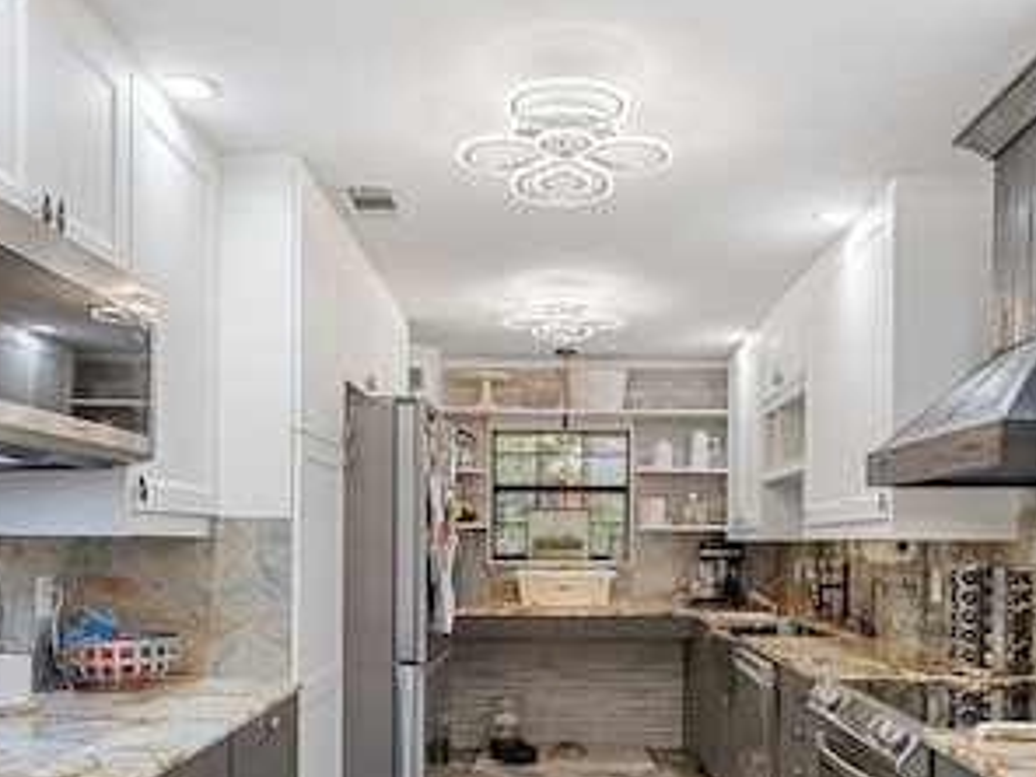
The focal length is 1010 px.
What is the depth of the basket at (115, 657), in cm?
268.8
